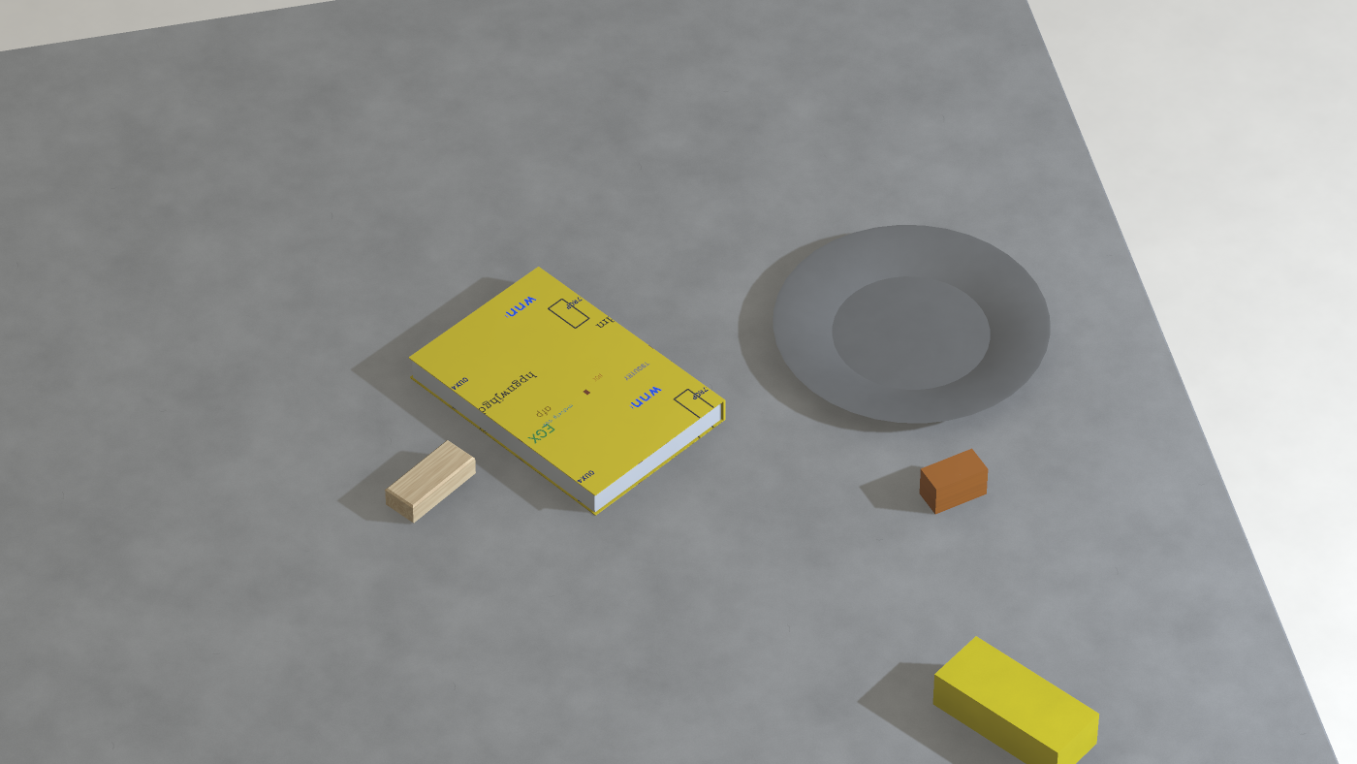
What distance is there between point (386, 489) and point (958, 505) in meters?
0.415

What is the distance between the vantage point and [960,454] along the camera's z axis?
379.5 cm

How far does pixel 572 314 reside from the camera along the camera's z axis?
3900 mm

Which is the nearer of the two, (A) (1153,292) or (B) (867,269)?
(B) (867,269)

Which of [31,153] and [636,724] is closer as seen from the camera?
[636,724]

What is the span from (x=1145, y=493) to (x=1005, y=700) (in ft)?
0.829

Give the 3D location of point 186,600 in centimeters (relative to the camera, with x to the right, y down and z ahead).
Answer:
(-35.2, 15.6, 373.4)

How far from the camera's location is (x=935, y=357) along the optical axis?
153.33 inches

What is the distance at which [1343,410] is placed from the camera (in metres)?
4.817

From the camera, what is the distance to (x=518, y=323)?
3894 millimetres

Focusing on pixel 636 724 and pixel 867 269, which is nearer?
pixel 636 724

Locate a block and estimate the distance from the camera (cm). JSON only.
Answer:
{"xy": [953, 481], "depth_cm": 377.7}

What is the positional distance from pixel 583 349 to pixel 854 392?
0.669ft

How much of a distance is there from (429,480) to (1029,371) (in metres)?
0.455

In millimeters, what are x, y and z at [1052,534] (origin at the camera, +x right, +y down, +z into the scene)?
(270, 110, 3777)

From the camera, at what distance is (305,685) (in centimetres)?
367.9

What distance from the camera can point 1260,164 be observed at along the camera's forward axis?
16.544ft

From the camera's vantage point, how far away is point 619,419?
382.6 centimetres
